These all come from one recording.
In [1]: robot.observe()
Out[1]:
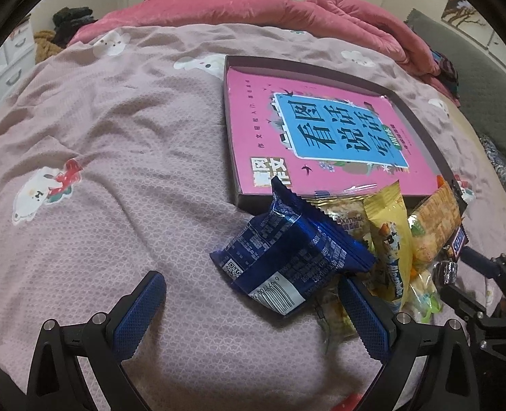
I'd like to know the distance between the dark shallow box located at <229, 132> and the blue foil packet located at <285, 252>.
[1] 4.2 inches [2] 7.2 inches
[1] 4.2 inches
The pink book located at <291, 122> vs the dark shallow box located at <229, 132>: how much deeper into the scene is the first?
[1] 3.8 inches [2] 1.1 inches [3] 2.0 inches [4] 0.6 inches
[3] 2.0 inches
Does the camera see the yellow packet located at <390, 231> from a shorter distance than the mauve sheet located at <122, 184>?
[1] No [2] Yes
[2] Yes
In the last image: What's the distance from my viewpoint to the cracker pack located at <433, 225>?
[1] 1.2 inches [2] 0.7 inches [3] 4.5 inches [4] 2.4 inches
[3] 4.5 inches
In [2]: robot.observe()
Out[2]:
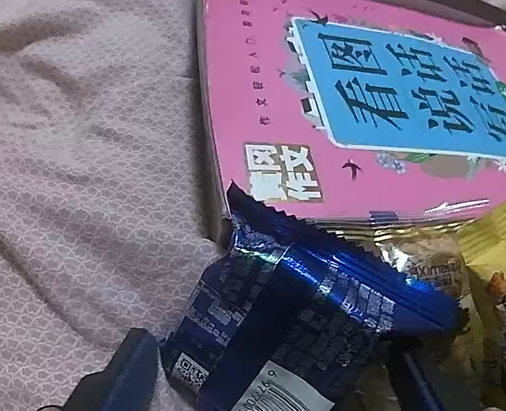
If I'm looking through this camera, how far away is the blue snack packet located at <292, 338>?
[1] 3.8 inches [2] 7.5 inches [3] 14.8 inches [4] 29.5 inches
[1] 3.8 inches
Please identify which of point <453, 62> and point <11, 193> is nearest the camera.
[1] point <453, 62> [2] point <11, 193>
[2] point <11, 193>
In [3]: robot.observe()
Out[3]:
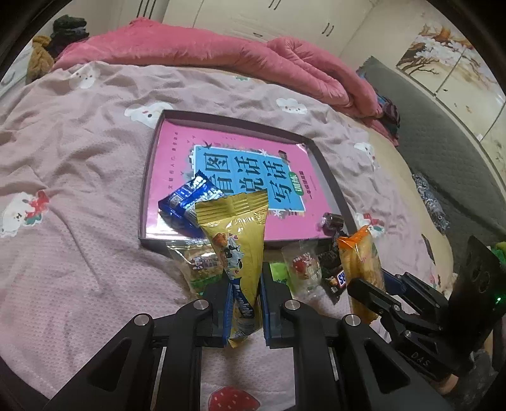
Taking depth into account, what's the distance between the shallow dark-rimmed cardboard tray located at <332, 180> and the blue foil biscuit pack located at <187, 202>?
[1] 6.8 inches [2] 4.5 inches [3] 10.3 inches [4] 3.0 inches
[3] 10.3 inches
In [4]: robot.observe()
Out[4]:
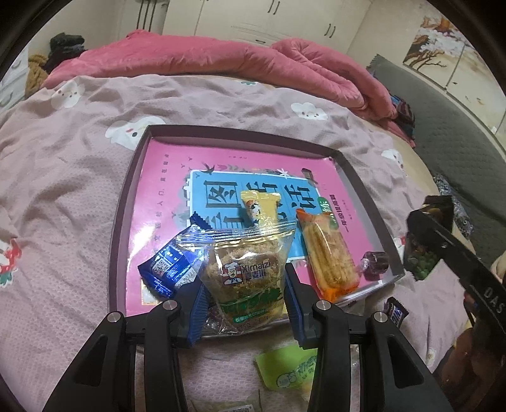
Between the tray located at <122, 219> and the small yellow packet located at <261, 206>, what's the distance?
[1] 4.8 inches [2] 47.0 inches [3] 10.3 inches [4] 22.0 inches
[1] 4.8 inches
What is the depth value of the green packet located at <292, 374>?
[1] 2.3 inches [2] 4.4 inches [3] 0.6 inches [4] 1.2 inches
[2] 4.4 inches
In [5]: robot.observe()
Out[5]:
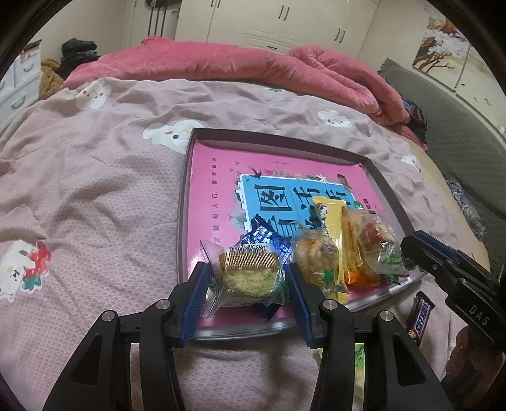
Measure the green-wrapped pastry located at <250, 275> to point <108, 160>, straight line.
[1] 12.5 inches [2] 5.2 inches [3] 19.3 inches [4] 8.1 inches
[4] 8.1 inches
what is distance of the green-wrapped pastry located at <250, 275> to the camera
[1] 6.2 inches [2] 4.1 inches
[2] 4.1 inches
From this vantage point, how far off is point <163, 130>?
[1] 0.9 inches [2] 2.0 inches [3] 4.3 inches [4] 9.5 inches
[4] 9.5 inches
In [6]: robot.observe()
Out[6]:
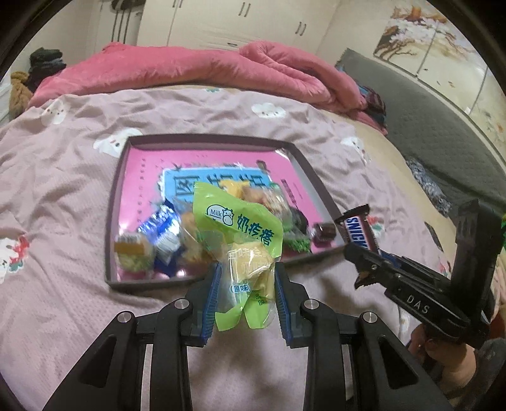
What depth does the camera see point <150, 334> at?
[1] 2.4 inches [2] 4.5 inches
[1] 2.4 inches
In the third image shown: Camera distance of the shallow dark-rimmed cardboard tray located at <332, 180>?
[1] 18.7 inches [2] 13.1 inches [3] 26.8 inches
[2] 13.1 inches
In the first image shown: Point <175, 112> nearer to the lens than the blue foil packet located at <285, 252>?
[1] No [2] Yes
[1] No
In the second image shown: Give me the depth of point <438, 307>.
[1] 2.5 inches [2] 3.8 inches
[2] 3.8 inches
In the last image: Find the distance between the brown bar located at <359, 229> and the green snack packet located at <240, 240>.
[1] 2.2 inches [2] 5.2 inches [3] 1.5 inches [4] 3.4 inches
[2] 5.2 inches
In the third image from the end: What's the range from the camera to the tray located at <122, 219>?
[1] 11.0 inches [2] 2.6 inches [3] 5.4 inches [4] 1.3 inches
[3] 5.4 inches
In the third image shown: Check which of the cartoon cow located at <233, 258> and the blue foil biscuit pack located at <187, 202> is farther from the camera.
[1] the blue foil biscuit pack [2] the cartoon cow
[1] the blue foil biscuit pack
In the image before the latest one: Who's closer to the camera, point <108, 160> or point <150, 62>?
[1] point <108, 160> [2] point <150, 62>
[1] point <108, 160>
